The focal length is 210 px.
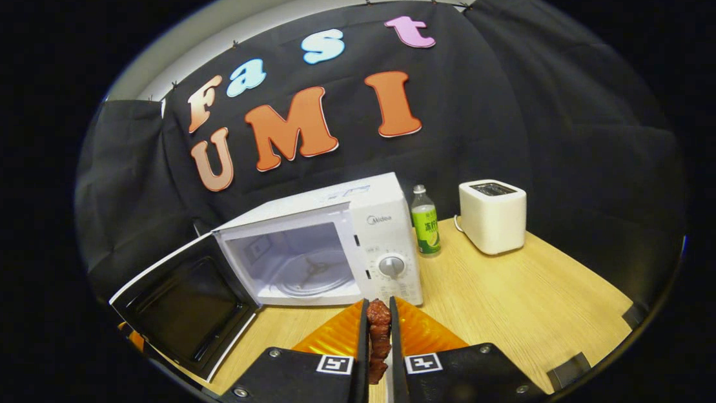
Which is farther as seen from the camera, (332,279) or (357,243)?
(332,279)

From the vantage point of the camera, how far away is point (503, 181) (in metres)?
0.680

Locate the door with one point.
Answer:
(184,307)

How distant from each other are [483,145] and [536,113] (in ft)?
0.984

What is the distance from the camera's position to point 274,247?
59.6cm

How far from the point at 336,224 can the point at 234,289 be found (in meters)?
0.327

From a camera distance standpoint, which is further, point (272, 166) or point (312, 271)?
point (272, 166)

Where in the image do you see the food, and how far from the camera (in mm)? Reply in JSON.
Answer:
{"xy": [379, 338], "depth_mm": 88}

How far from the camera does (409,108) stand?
0.665 m

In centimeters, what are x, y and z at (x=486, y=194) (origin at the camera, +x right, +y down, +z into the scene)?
(30.9, -2.3, 42.5)

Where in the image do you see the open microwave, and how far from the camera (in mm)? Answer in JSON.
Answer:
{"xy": [323, 248], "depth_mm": 617}

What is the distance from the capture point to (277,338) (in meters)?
0.315

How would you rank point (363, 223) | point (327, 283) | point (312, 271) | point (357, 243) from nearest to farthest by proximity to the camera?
point (363, 223), point (357, 243), point (327, 283), point (312, 271)

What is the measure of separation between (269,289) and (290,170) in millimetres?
511

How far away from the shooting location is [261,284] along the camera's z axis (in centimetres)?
45.5

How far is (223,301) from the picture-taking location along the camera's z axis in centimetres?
33.4

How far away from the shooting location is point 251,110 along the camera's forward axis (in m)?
0.715

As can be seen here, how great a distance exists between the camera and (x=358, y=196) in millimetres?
340

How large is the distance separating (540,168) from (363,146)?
0.725 m

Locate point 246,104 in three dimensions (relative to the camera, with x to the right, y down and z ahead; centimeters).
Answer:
(-49.6, -47.9, 70.9)
